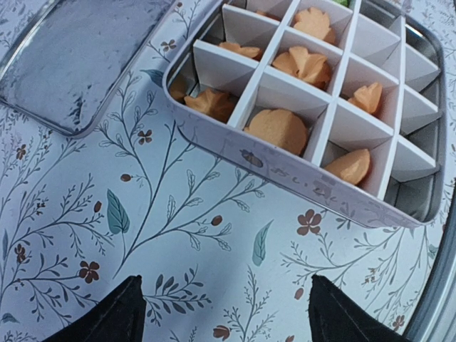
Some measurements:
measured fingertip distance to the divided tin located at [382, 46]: 209 mm
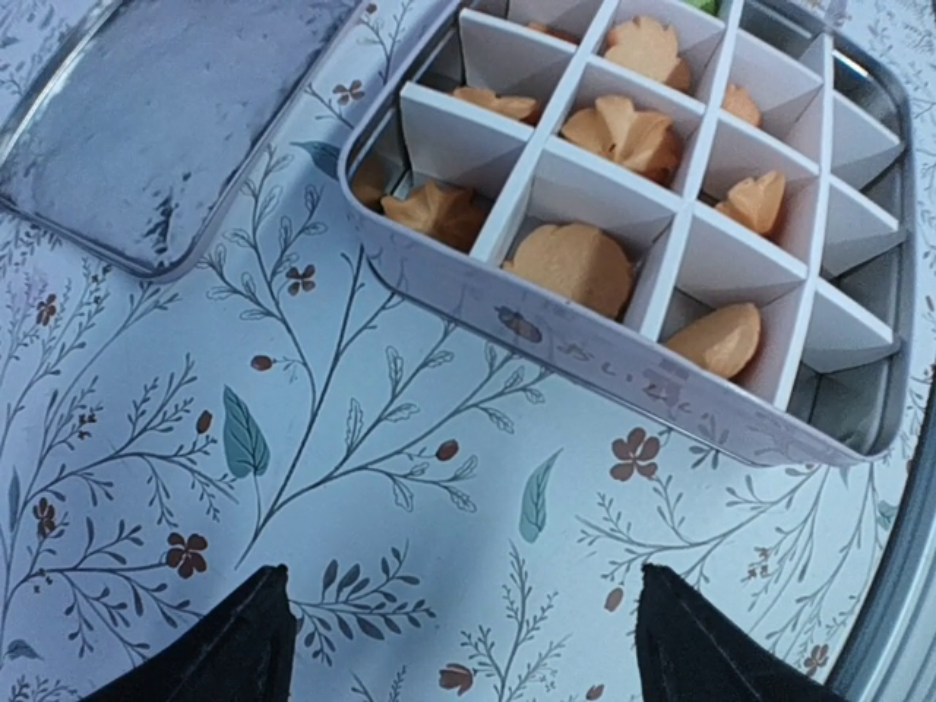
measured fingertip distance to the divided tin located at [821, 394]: 158 mm
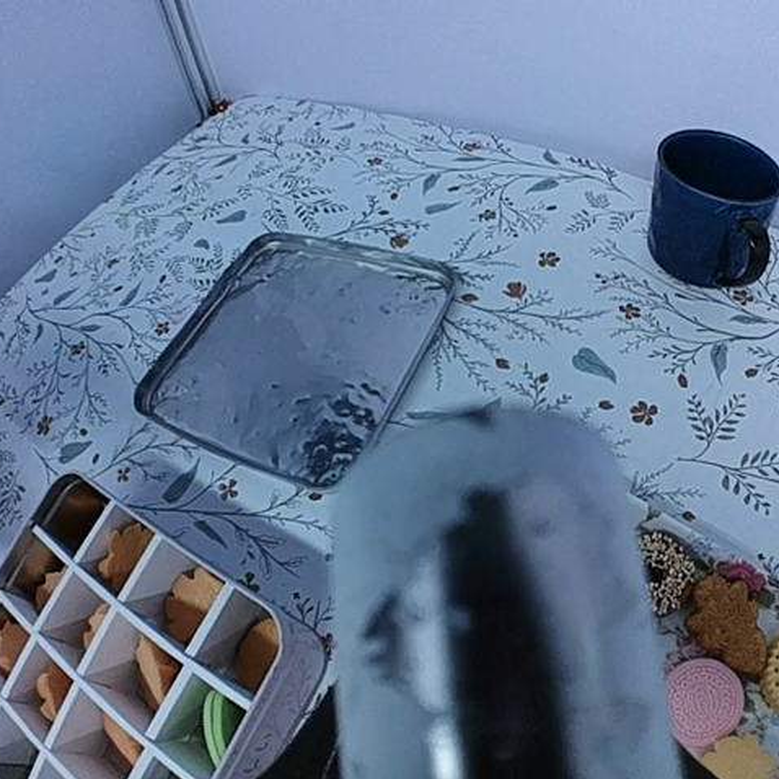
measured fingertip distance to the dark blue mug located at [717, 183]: 386 mm
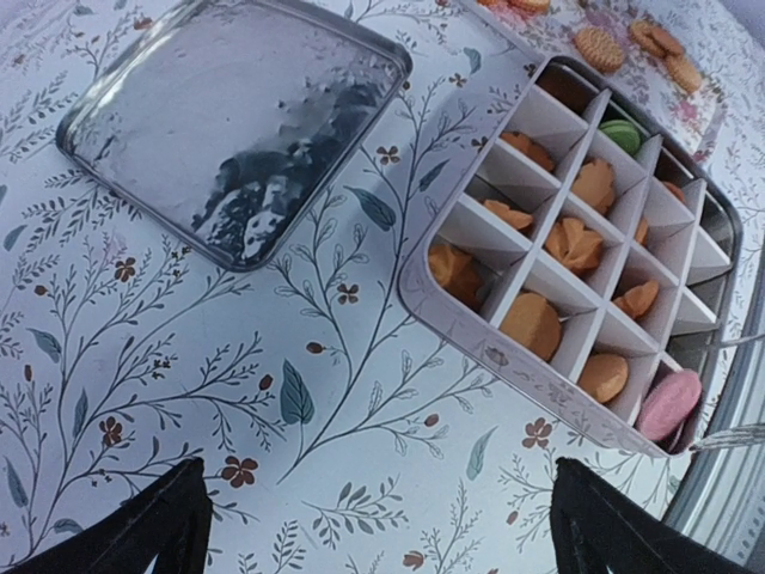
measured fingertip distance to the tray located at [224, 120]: 220 mm
